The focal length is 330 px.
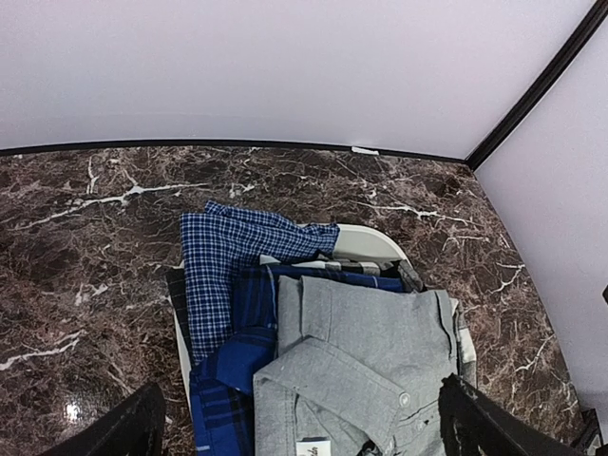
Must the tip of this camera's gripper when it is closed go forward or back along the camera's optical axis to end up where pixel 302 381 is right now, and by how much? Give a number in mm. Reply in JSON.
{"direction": "forward", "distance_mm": 108}

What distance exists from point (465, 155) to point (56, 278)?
0.92 metres

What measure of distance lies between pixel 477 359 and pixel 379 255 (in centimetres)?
25.4

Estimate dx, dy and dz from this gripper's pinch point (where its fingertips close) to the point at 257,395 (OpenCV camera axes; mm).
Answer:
(-28, 58, 107)

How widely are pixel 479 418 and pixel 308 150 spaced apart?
1.738 ft

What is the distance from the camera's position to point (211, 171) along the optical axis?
46.4cm

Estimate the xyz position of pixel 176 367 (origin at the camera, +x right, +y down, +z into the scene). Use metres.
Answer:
(-0.125, 0.145, 0.306)

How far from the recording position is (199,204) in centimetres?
42.7

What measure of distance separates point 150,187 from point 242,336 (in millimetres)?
284

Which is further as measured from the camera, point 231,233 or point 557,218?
point 557,218

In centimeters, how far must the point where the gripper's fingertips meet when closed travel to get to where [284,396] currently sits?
12.1

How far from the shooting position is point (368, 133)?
0.62 metres

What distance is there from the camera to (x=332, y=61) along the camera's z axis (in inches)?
17.88

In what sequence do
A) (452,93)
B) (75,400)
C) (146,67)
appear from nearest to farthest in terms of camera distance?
(75,400) < (146,67) < (452,93)

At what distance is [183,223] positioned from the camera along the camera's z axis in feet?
0.82

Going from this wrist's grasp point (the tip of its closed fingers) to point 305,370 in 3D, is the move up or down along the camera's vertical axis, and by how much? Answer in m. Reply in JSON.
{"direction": "down", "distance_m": 0.041}

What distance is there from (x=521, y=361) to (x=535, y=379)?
0.06 metres

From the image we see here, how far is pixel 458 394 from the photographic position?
0.261ft

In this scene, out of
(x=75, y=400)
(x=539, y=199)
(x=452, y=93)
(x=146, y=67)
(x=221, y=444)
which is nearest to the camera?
(x=221, y=444)

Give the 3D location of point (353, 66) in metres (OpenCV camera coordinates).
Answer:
(0.093, -0.260, 0.474)

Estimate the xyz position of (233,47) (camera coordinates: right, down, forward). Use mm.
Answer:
(-85, -248, 392)

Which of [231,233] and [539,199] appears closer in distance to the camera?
[231,233]

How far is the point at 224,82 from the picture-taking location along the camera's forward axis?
0.44 metres

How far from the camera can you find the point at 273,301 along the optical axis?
24.4cm

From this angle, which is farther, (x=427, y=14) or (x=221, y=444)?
(x=427, y=14)

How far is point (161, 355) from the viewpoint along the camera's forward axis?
30.7 cm

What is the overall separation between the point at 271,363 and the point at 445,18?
54.4 centimetres
